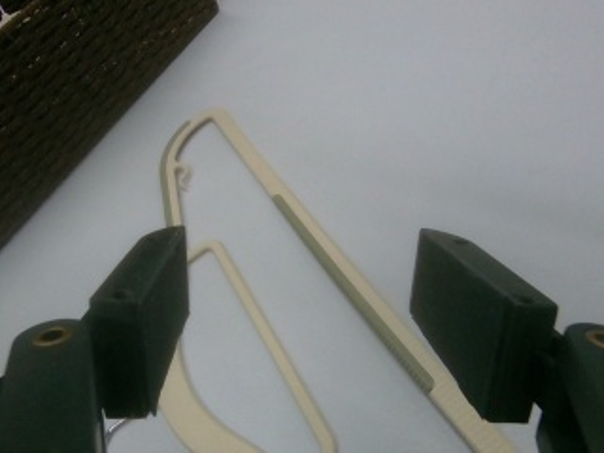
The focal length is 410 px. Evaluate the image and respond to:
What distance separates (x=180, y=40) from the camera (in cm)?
44.1

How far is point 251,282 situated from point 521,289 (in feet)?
0.597

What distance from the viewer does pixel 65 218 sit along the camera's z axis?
0.339 meters

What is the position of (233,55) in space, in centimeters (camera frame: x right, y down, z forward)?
(-7.0, -17.1, 40.6)

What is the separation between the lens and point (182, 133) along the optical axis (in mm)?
346

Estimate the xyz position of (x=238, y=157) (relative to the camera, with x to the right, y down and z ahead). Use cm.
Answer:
(-4.9, -5.3, 31.2)

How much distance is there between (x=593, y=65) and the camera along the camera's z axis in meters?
0.255

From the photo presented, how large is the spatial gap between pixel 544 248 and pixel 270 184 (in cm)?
16.1

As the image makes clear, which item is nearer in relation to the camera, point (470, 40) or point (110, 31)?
point (470, 40)

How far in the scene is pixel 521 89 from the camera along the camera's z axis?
0.261 meters

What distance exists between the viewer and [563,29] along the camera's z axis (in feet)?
0.917

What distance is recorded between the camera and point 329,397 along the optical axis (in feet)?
0.626

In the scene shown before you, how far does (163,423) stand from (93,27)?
0.345 metres

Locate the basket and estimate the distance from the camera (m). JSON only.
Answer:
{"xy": [6, 121], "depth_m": 0.319}

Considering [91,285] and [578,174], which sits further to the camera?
[91,285]

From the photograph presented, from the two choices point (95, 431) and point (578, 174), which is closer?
point (95, 431)

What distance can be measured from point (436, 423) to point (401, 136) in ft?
0.557

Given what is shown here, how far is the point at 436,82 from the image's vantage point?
0.289 metres
